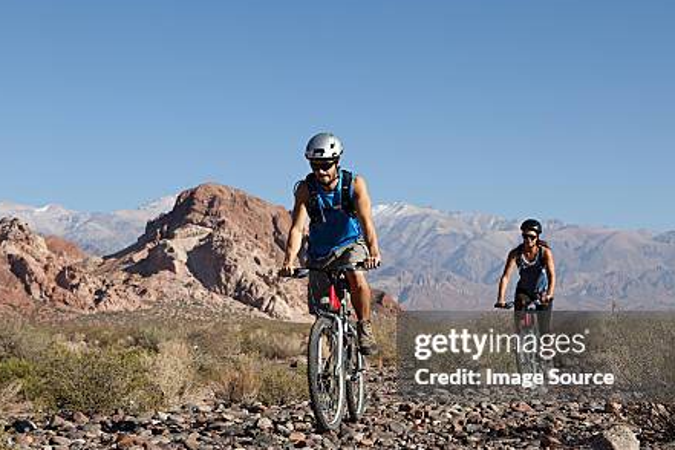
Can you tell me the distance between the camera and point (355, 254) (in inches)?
350

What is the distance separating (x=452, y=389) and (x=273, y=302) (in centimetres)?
6545

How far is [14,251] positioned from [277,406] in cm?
6022

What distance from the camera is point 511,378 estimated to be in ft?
45.9

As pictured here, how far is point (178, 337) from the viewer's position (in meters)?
24.0

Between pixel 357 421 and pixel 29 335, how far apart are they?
1234 cm

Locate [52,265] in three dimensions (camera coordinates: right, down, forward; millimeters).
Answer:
(-21577, 3072, 67986)

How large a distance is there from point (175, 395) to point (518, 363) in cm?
507

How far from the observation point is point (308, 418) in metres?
9.90

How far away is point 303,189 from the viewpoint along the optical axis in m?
8.92

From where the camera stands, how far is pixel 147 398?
35.6 ft

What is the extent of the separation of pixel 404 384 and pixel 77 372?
5.08 meters

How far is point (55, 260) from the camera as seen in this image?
69118 mm

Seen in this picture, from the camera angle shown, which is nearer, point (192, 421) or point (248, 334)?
point (192, 421)

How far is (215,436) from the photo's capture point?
875 centimetres

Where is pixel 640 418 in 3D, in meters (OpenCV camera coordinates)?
(3.22, 2.06, 9.64)

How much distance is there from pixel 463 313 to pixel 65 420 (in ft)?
38.5

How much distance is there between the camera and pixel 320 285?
921 cm

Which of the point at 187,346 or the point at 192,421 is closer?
the point at 192,421

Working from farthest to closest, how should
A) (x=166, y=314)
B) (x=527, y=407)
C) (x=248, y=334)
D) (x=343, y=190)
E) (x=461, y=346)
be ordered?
(x=166, y=314) > (x=248, y=334) > (x=461, y=346) > (x=527, y=407) > (x=343, y=190)

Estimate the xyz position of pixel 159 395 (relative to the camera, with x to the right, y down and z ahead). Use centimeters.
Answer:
(-223, 214, 1123)

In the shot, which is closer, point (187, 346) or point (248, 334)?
point (187, 346)

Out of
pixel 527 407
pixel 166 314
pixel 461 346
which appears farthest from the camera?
pixel 166 314
